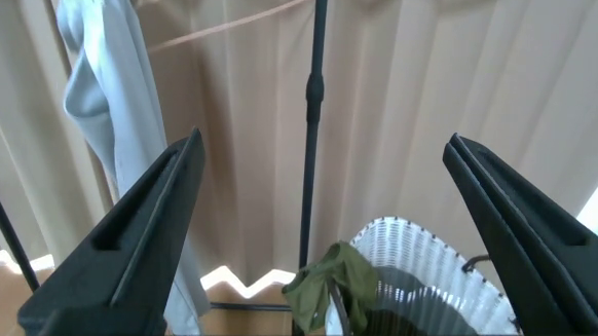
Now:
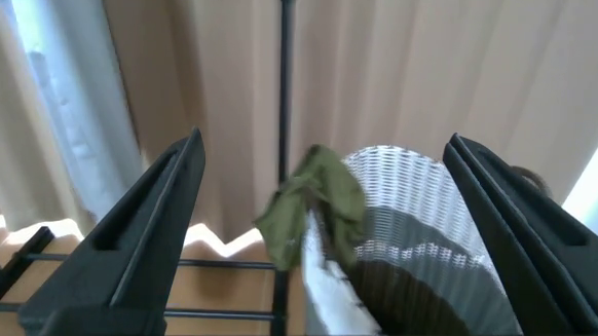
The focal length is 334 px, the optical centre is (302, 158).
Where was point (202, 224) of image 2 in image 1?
[226, 267]
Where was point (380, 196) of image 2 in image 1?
[387, 258]
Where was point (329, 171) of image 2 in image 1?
[348, 264]
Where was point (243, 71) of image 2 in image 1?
[267, 145]
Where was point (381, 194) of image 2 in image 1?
[388, 256]
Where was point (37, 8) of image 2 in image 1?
[133, 161]
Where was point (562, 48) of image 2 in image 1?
[543, 136]
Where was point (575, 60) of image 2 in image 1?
[554, 144]
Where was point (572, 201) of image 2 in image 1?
hidden
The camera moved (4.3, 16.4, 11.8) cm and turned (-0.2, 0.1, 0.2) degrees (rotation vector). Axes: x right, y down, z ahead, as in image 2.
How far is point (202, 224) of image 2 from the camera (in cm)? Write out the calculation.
In image 1: (226, 267)
Lens distortion: small
Corrected for the turn = (226, 267) rotated by (0.2, -0.1, -0.2) degrees = (226, 266)
Disparity in y = 266 - 224 = 42 px
Pixels from centre = 266 - 158 = 108 px
Depth = (focal length × move down - pixels from centre × move ahead) / disparity = (334 × 16.4 - 108 × 11.8) / 42 = (5477.6 - 1274.4) / 42 = 4203.2 / 42 = 100.1 cm
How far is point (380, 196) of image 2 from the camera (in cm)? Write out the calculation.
In image 1: (387, 258)
Lens distortion: small
Corrected for the turn = (387, 258) rotated by (0.2, -0.1, -0.2) degrees = (387, 256)
Disparity in y = 256 - 196 = 60 px
Pixels from centre = 256 - 158 = 98 px
Depth = (focal length × move down - pixels from centre × move ahead) / disparity = (334 × 16.4 - 98 × 11.8) / 60 = (5477.6 - 1156.4) / 60 = 4321.2 / 60 = 72.0 cm
